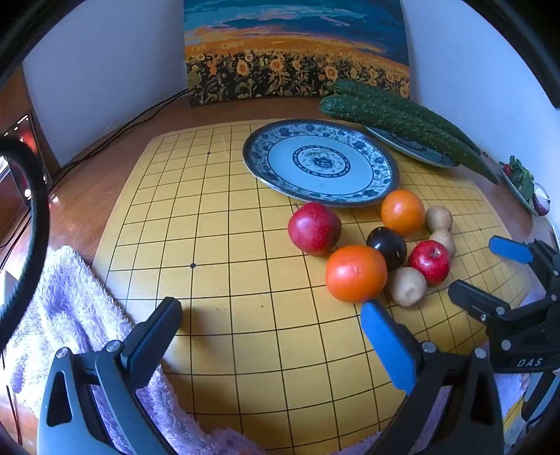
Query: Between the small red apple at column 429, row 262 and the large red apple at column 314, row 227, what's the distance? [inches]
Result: 3.0 in.
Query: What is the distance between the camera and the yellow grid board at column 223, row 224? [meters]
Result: 0.151 m.
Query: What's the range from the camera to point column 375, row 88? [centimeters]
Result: 24.4 cm.
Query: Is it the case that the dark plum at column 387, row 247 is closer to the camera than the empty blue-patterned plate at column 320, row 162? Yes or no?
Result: Yes.
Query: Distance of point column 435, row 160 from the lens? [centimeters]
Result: 21.6 cm.
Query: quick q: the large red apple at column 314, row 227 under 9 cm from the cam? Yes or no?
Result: No.
